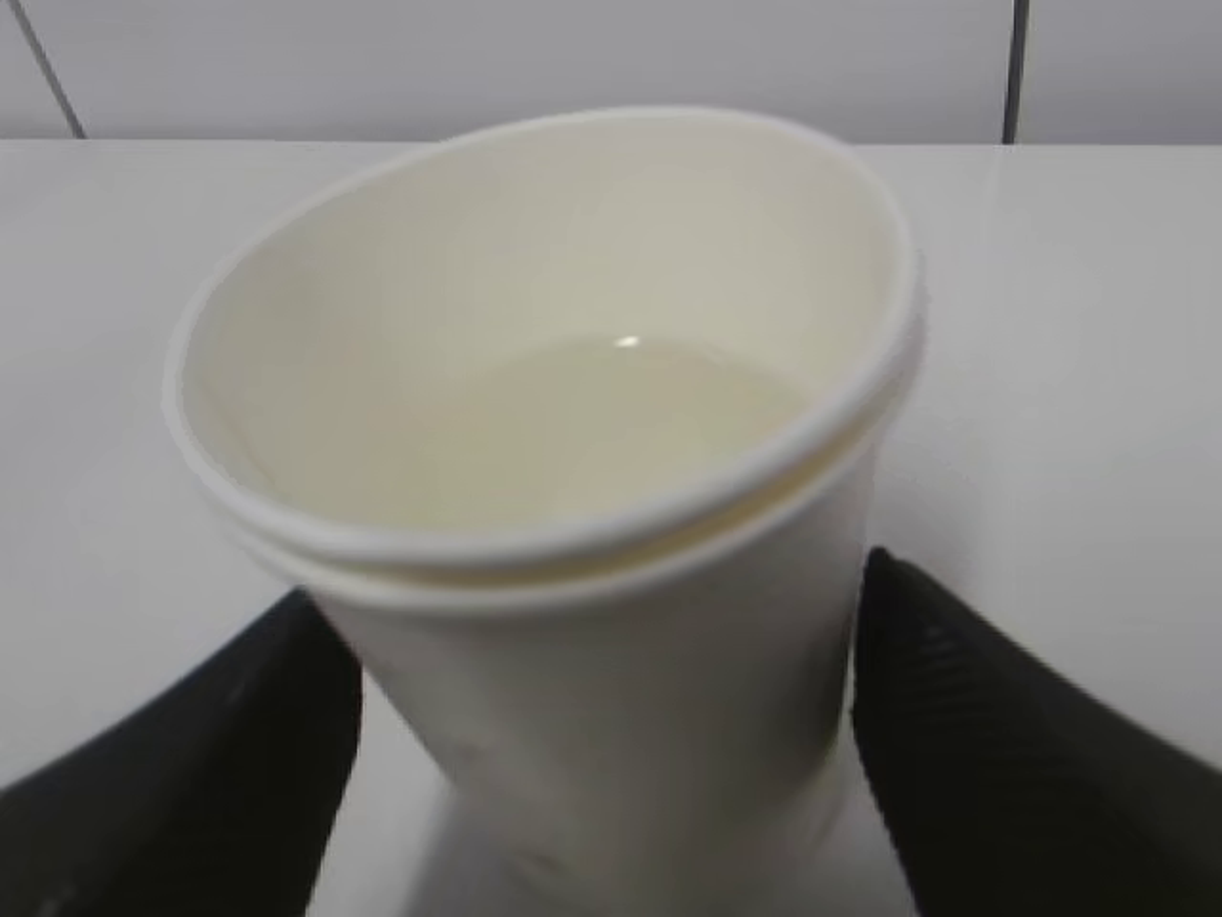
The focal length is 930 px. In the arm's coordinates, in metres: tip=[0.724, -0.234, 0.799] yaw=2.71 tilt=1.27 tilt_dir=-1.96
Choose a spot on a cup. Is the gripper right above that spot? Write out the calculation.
Cup: at (575, 572)
Where the gripper would land: (634, 756)
Gap right in the image ≈ 0.003 m
Gap up in the image ≈ -0.027 m (measured in the arm's xy plane; from this camera angle, the point appears above the landing spot)
Image right, in the arm's axes = (cos(yaw), sin(yaw)) = (cos(2.71), sin(2.71)) = (-0.908, 0.418)
Image up, in the arm's axes = (-sin(yaw), cos(yaw)) = (-0.418, -0.908)
Move = gap right · image right + gap up · image up = 0.003 · (-0.908, 0.418) + (-0.027) · (-0.418, -0.908) = (0.009, 0.026) m
New position = tip + move = (0.724, -0.234) + (0.009, 0.026) = (0.733, -0.208) m
Length of the move = √(0.009² + 0.026²) = 0.028 m
Lined up (within 0.02 m)? 0.028 ≥ 0.02, so no
